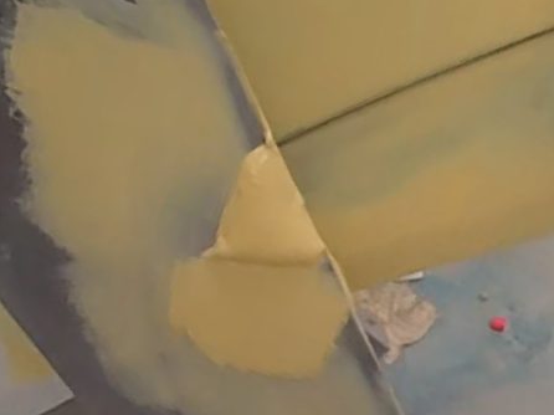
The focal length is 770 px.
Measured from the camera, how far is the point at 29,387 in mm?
342

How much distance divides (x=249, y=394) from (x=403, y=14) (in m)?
0.143

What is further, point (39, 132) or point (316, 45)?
point (316, 45)

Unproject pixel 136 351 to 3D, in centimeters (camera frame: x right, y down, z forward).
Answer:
(-4.7, 4.7, 25.3)

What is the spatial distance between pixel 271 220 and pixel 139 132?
0.159ft

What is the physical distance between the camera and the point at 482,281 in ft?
3.758

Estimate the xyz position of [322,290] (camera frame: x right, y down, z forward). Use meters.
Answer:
(0.015, 0.028, 0.258)

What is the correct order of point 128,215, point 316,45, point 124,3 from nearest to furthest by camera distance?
point 124,3
point 128,215
point 316,45

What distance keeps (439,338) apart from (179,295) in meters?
0.901

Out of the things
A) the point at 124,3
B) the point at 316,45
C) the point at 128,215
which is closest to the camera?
the point at 124,3

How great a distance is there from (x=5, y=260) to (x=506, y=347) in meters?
0.961

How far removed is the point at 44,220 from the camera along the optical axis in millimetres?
228

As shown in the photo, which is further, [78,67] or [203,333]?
[203,333]

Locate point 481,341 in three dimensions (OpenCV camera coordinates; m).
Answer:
(0.292, 0.191, 1.090)

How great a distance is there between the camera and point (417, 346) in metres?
1.079

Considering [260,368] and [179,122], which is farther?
[260,368]

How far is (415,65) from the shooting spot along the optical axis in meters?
0.278

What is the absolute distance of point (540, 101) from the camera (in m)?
0.304

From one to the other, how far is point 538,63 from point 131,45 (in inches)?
6.50

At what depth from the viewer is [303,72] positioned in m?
0.263

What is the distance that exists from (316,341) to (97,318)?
7.4cm

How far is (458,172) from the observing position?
31.6 cm

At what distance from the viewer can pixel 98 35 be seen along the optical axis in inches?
8.08
